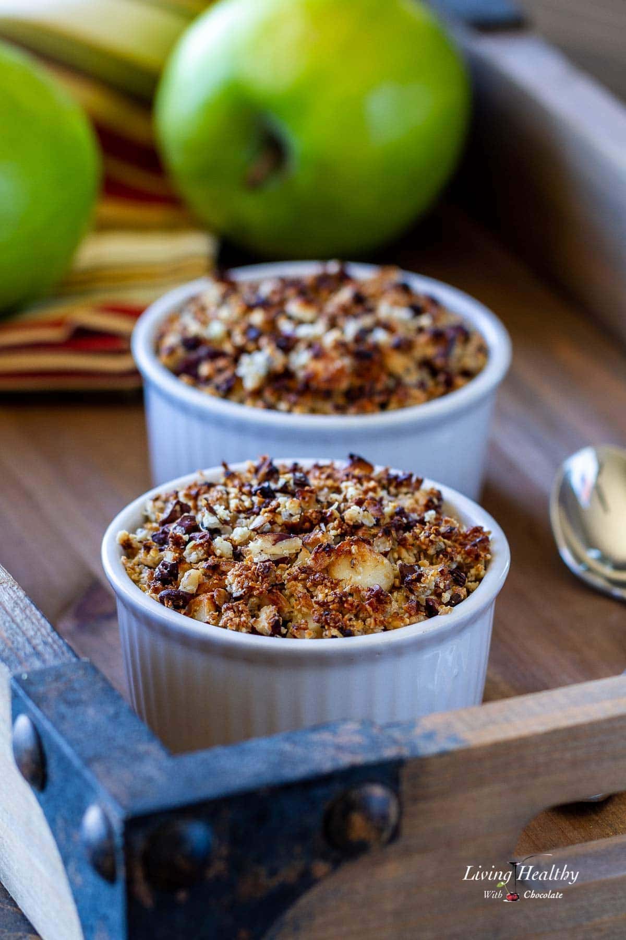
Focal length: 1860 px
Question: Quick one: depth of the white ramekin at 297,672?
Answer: Depth: 410 millimeters.

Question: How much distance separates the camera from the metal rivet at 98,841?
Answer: 340 millimeters from the camera.

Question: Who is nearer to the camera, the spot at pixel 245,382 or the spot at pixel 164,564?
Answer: That would be the spot at pixel 164,564.

